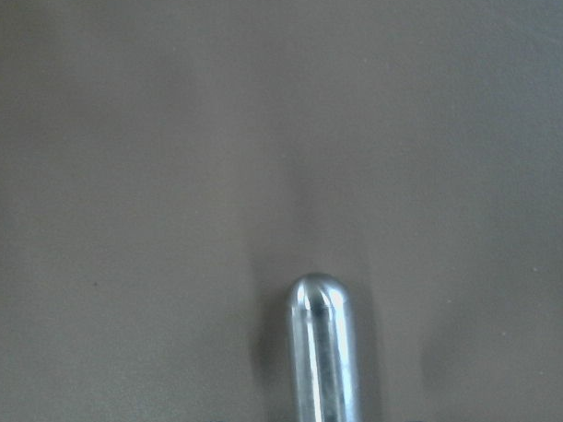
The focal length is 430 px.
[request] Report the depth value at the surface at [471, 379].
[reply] 164mm
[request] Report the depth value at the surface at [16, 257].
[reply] 167mm
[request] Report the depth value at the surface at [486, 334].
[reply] 162mm
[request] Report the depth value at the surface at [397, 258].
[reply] 161mm
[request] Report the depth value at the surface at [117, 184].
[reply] 162mm
